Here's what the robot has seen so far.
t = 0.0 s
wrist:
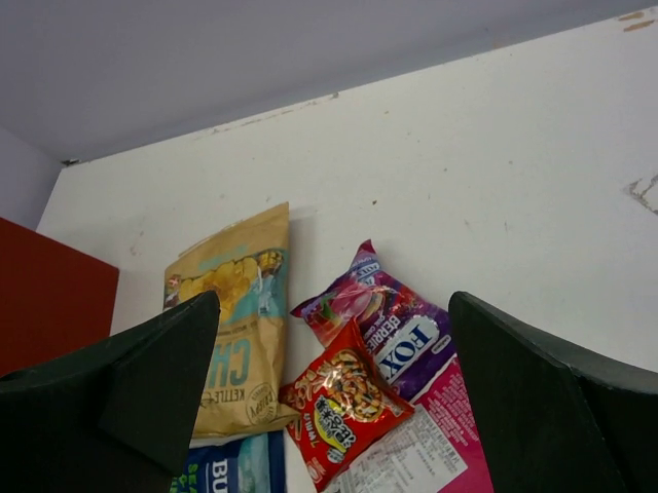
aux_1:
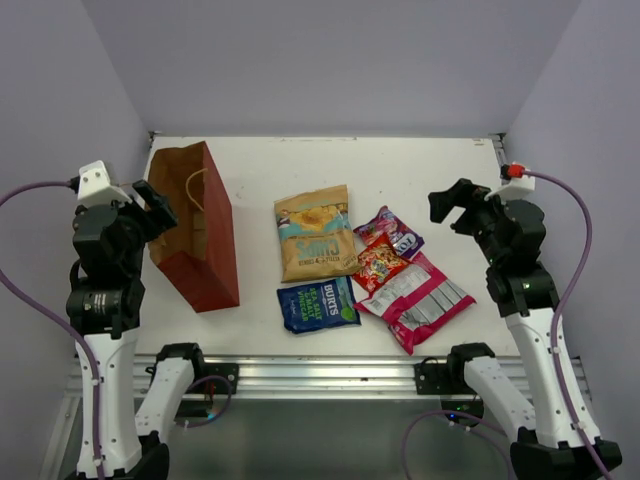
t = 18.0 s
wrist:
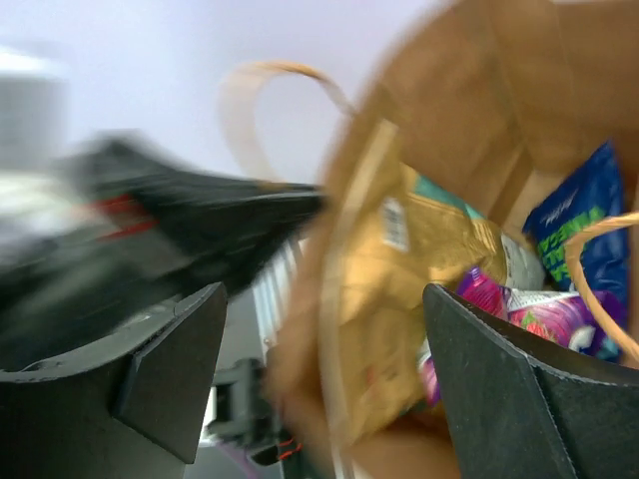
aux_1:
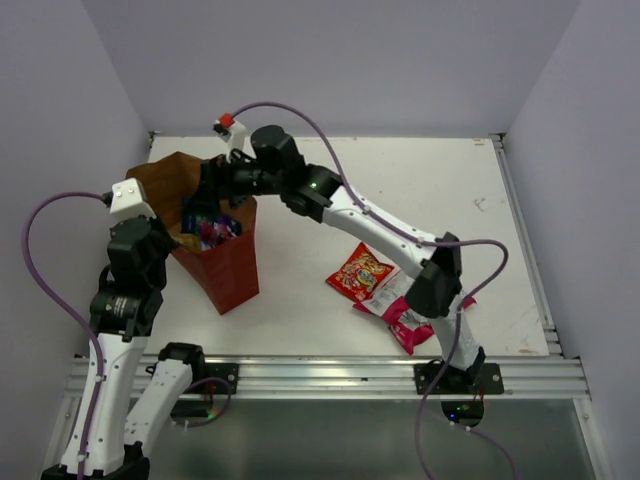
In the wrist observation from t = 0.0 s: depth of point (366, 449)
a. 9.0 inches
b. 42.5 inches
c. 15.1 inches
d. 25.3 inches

c

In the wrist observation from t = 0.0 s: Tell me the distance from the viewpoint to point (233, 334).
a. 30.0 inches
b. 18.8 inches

b

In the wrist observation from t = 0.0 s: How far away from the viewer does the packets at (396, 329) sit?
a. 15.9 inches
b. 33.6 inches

a

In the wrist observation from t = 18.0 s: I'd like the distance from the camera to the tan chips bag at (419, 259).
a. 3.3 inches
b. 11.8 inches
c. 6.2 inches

b

